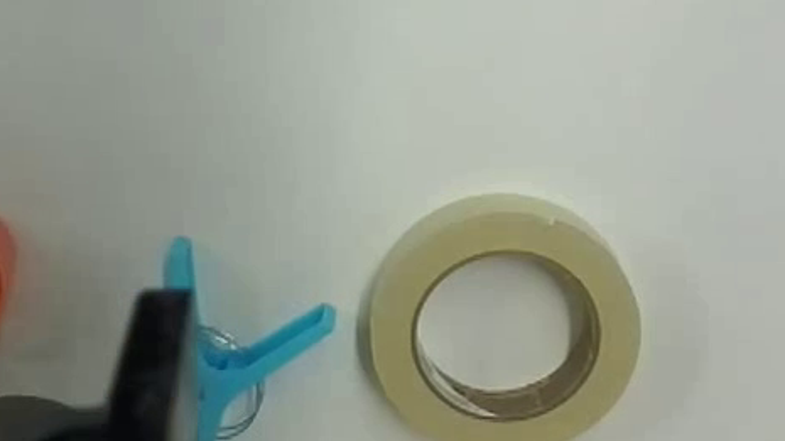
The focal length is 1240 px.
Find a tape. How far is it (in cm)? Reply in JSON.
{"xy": [529, 418], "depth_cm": 55.9}
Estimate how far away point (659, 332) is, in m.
0.567
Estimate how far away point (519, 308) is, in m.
0.564
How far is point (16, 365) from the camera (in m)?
0.582
